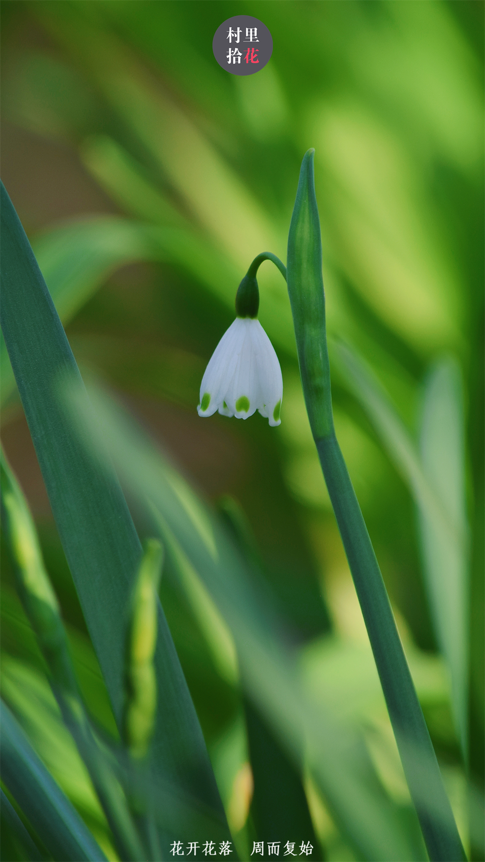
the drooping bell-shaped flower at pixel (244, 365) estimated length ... 22 millimeters
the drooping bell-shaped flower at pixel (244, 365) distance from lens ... 121 millimeters
